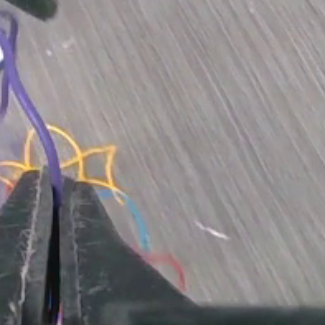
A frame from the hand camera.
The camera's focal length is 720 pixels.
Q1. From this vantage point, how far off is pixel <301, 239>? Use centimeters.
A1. 50.4 cm.

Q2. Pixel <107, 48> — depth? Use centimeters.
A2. 56.1 cm.

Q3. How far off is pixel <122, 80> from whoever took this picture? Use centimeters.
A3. 55.1 cm.

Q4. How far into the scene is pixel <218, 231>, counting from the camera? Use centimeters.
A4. 50.9 cm.

